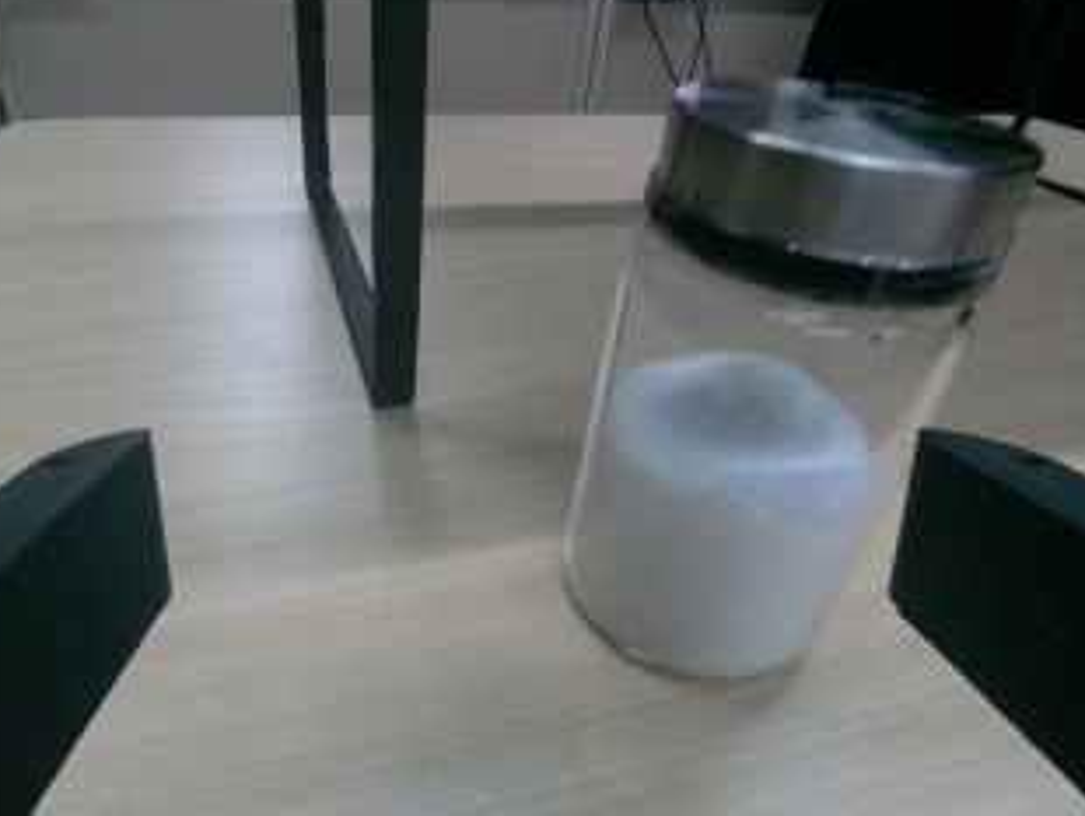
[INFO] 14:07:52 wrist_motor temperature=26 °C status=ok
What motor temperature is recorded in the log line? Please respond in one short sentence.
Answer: The recorded motor temperature is 26 °C.
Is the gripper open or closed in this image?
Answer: The gripper is open.
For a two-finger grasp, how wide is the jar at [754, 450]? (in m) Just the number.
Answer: 0.049
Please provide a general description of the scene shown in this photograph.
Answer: A transparent container with a metallic lid, partly filled with a white substance, is on a pale wood-grain surface between two dark gripper jaws. A dark rectangular frame stands to its left. Some thin cables and a dark object are visible in the background.
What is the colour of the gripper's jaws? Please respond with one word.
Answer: Black
